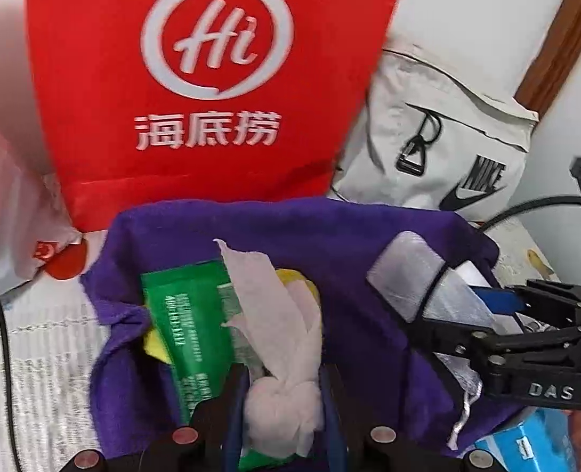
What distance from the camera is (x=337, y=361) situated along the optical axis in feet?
0.698

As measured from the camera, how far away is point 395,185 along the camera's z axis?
299 mm

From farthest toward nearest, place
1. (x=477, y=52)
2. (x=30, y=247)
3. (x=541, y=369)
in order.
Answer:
(x=477, y=52), (x=30, y=247), (x=541, y=369)

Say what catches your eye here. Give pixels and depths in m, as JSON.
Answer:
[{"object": "blue box", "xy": [538, 464], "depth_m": 0.137}, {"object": "green sachet", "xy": [186, 315], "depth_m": 0.163}, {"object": "knotted white tissue wad", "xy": [285, 400], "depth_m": 0.098}]

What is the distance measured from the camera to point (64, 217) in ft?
0.752

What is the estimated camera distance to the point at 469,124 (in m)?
0.292

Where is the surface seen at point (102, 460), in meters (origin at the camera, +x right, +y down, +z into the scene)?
(-0.047, 0.053, 0.057)

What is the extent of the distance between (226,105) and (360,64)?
96mm

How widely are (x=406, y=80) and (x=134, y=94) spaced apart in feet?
0.737

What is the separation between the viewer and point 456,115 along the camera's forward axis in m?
0.281

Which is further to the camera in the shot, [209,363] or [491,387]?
[209,363]

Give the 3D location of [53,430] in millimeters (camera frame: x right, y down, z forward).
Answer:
(-147, 111, 134)

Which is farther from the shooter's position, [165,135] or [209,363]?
[165,135]

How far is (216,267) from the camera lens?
179 millimetres

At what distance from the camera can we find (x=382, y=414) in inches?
7.49

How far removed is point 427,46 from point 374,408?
1.036 feet

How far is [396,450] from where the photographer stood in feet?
0.209

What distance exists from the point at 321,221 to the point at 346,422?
20.6cm
